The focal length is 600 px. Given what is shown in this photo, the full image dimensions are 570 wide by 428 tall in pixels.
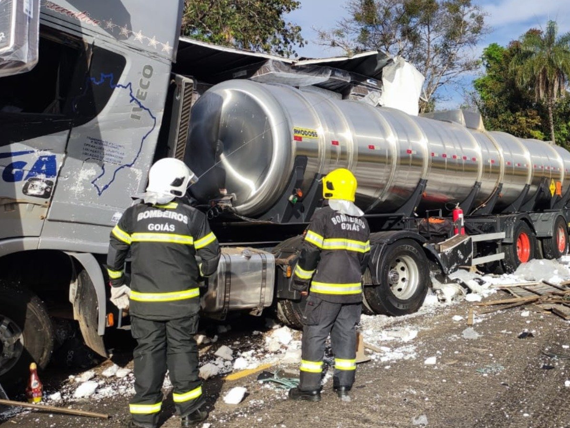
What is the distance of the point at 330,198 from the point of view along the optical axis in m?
4.59

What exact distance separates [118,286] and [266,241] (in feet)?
8.86

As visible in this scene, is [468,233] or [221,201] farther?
[468,233]

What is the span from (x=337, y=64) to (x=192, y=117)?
2096 millimetres

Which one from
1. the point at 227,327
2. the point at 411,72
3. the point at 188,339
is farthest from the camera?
the point at 411,72

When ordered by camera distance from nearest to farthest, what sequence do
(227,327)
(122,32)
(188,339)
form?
(188,339) → (122,32) → (227,327)

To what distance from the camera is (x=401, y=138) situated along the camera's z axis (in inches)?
301

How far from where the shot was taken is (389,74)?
27.6 ft

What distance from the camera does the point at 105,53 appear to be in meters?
4.51

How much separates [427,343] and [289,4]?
12807 mm

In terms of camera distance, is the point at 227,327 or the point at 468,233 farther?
the point at 468,233

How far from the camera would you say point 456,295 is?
26.6ft

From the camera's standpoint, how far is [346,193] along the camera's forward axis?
451 cm

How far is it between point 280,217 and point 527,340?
2.79 meters

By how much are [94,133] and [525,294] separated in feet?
20.3

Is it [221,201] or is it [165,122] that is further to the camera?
[221,201]

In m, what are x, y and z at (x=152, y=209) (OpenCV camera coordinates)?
(-0.84, -0.03, 3.79)

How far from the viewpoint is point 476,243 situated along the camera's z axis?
995 cm

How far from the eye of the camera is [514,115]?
2785 centimetres

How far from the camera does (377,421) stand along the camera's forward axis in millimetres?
3906

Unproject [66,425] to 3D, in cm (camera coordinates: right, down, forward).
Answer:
(-143, 138, 391)

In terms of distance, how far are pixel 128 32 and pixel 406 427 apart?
11.5 feet

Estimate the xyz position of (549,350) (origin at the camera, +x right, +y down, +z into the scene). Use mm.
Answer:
(2476, 1279, 5580)
